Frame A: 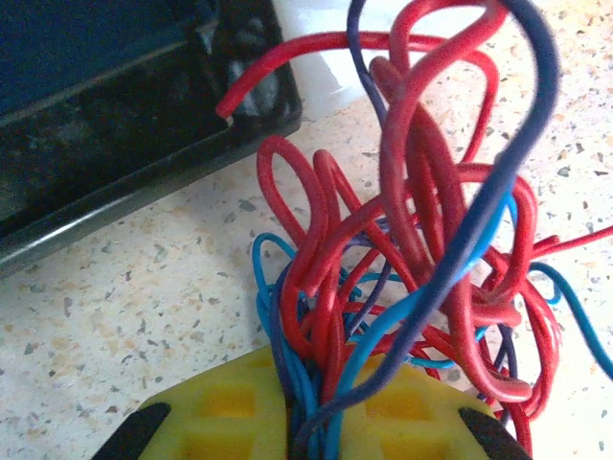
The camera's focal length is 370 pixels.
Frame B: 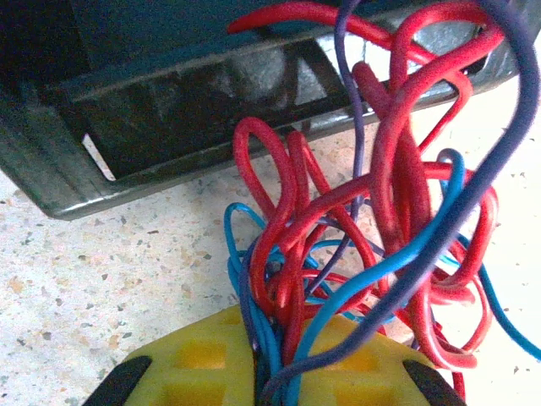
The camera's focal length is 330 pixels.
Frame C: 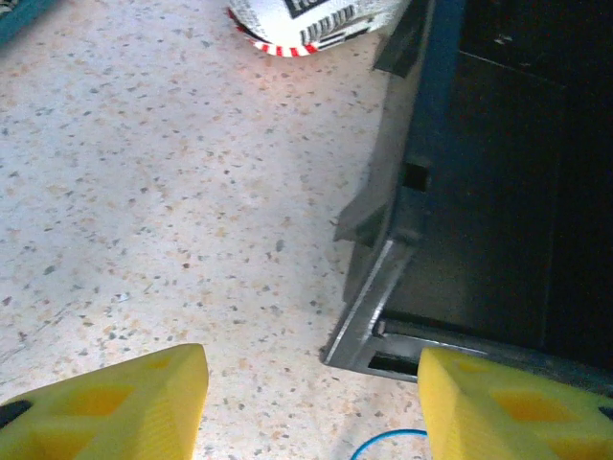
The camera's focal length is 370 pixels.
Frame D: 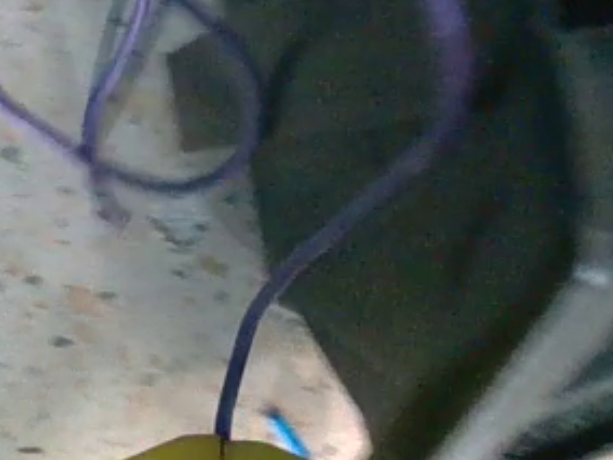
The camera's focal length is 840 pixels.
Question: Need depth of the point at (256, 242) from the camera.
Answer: 12.5 centimetres

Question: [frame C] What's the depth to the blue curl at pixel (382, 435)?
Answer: 15.8 centimetres

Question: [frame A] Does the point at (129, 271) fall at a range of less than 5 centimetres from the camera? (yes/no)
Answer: no

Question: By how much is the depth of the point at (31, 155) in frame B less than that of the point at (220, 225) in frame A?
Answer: 4.6 centimetres

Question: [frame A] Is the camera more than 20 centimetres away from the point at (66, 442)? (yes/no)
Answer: no

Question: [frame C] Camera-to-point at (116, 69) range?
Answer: 17.1 centimetres

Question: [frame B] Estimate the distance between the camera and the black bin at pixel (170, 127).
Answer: 6.8 centimetres

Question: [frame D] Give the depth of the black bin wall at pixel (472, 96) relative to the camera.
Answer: 5.7 centimetres

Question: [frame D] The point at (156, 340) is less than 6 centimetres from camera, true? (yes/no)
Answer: no

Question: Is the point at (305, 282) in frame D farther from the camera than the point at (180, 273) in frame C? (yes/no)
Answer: no

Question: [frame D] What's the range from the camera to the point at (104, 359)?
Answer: 11.6 centimetres

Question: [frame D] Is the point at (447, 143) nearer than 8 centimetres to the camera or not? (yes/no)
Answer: yes

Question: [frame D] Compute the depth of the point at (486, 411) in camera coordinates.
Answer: 6.8 centimetres

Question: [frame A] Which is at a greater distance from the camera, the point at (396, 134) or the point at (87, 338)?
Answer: the point at (87, 338)

